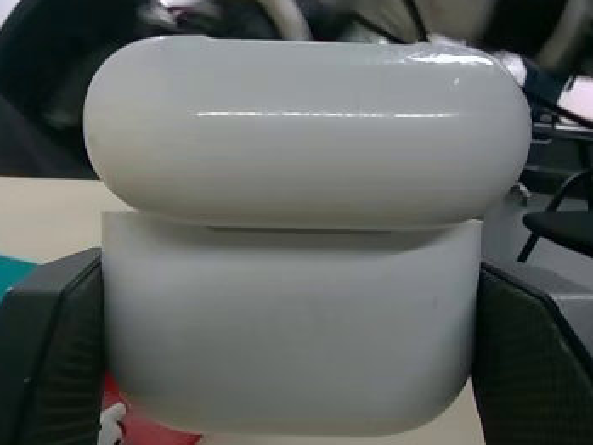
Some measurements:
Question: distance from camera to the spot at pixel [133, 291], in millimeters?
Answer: About 85 millimeters.

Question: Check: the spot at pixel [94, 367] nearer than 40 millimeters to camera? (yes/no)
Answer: No

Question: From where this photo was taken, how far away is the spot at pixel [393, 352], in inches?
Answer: It's 3.4 inches away.

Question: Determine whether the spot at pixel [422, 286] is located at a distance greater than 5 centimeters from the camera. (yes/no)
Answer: Yes

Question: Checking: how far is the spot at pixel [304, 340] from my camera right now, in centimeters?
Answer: Maybe 8.5 centimeters.

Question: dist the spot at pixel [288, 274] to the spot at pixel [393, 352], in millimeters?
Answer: Roughly 16 millimeters in a straight line.

